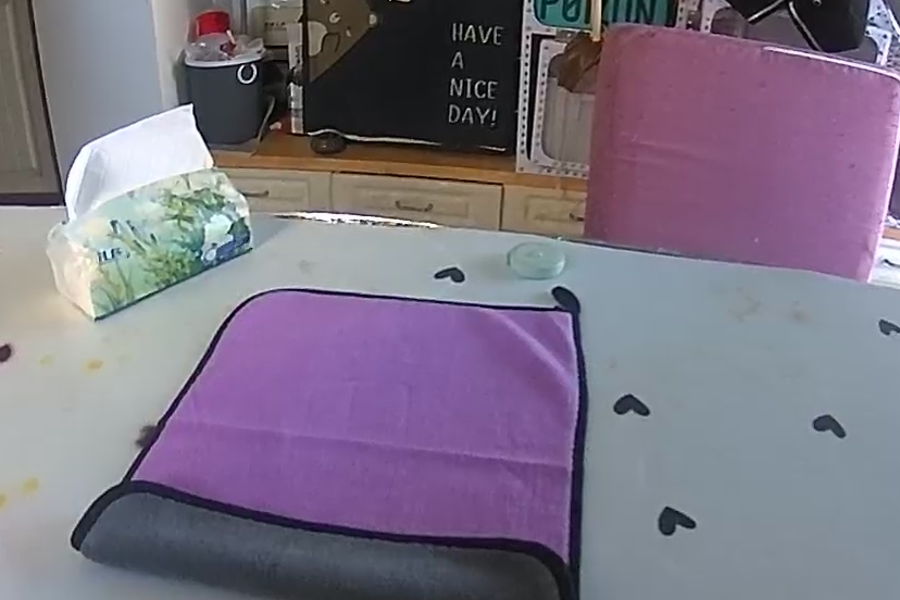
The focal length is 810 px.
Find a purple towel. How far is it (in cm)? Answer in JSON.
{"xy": [387, 454], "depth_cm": 53.6}
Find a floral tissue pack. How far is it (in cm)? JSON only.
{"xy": [146, 239], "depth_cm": 65.7}
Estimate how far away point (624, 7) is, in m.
1.782
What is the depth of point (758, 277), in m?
0.743
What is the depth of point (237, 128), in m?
2.242
